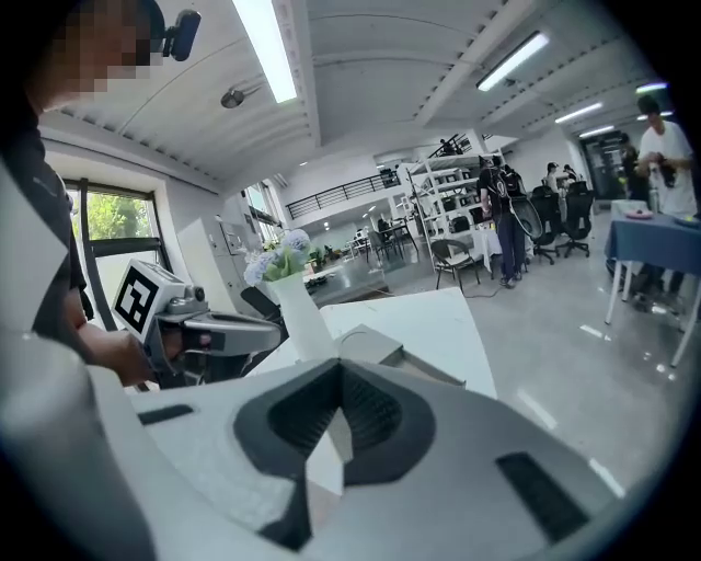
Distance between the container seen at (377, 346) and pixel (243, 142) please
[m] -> It comes to 2.827 meters.
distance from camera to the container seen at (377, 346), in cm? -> 38.7 centimeters from the camera.
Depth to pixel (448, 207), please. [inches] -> That's 94.2 inches.
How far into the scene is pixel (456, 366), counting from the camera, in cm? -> I'd say 29.2 centimeters.
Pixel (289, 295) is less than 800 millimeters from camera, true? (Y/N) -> Y
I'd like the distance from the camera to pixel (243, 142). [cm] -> Looks like 168.1 centimeters.
